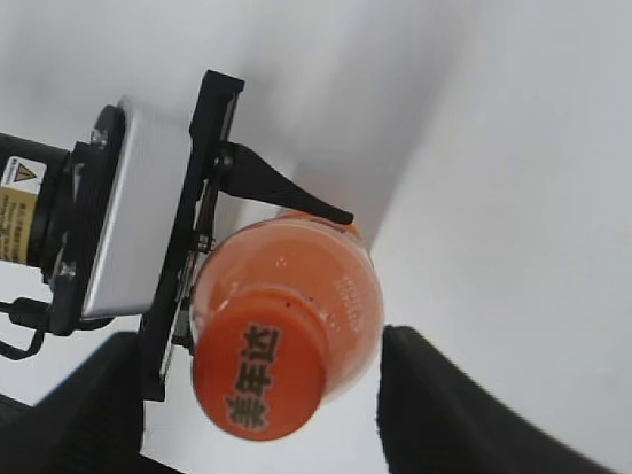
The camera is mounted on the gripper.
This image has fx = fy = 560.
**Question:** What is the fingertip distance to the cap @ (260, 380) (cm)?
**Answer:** 0.3 centimetres.

